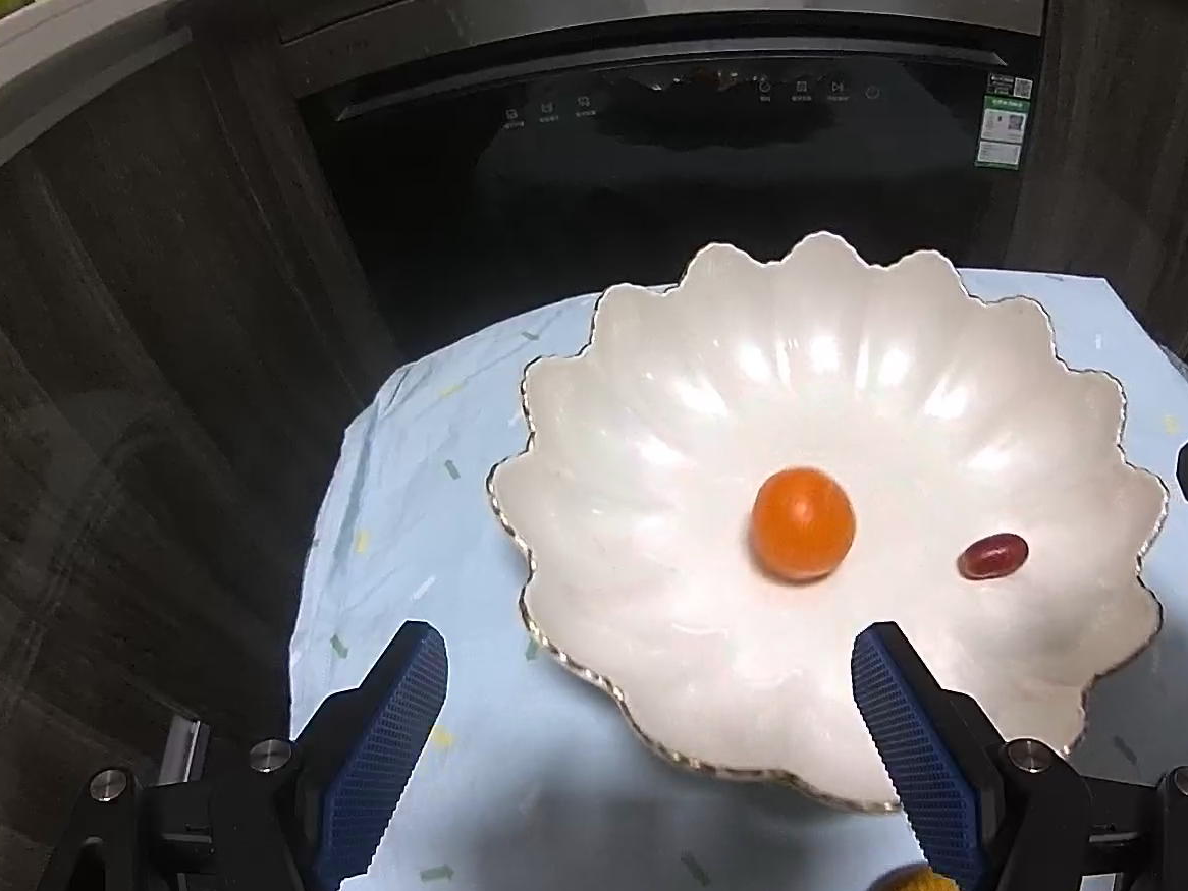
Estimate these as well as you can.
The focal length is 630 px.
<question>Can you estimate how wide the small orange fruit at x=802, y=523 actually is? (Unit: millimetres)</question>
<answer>44 millimetres</answer>
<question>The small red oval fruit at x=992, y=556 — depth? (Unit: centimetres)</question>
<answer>The small red oval fruit at x=992, y=556 sits about 24.4 centimetres away.</answer>
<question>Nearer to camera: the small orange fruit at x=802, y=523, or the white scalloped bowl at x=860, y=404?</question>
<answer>The small orange fruit is nearer.</answer>
